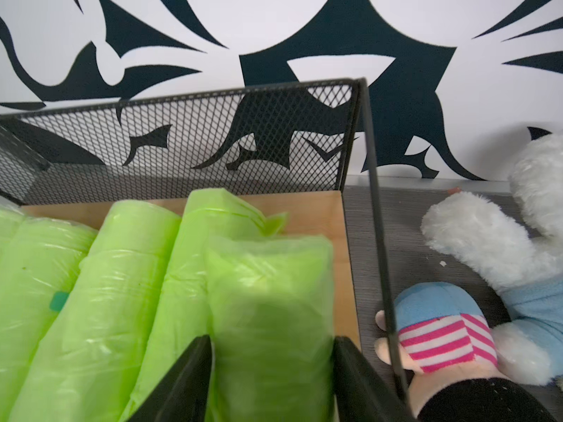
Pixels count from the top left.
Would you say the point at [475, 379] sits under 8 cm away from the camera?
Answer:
Nope.
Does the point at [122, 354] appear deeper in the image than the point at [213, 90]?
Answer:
Nope.
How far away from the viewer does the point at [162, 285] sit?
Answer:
Roughly 12.2 cm from the viewpoint.
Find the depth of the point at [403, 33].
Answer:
Maybe 24.4 cm.
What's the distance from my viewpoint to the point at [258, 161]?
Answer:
Roughly 40.8 cm.
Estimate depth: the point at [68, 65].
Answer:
The point at [68, 65] sits about 30.4 cm away.
